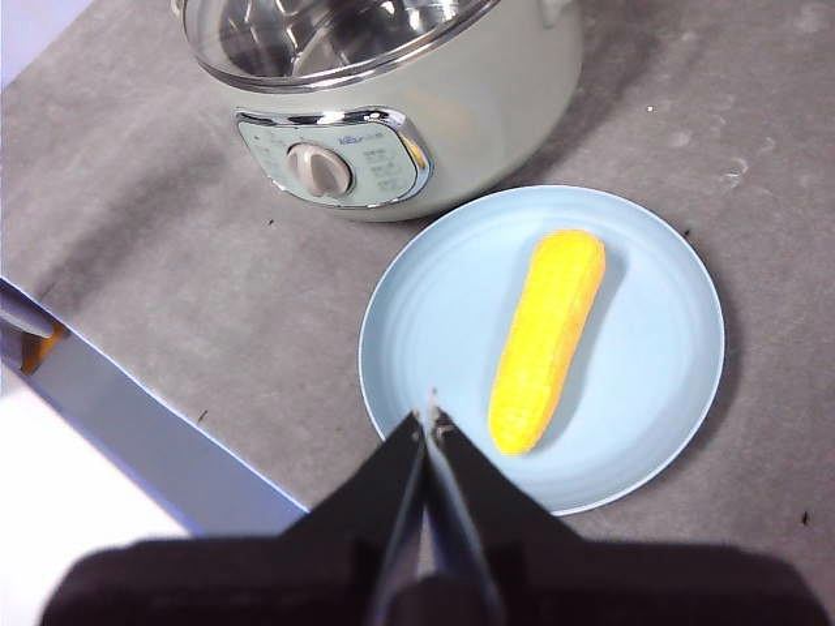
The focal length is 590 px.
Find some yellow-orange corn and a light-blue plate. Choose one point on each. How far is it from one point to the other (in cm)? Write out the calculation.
Yellow-orange corn: pixel (566, 270), depth ≈ 32.0 cm
Light-blue plate: pixel (642, 384), depth ≈ 31.6 cm
Gap across the image ≈ 7.3 cm
Depth gap = 32.0 - 31.6 = 0.4 cm
Straight-line distance = √(gap across the image² + depth gap²) = √(7.3² + 0.4²) = 7.3 cm
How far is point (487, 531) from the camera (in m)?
0.081
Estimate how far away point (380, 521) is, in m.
0.084
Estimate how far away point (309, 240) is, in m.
0.443
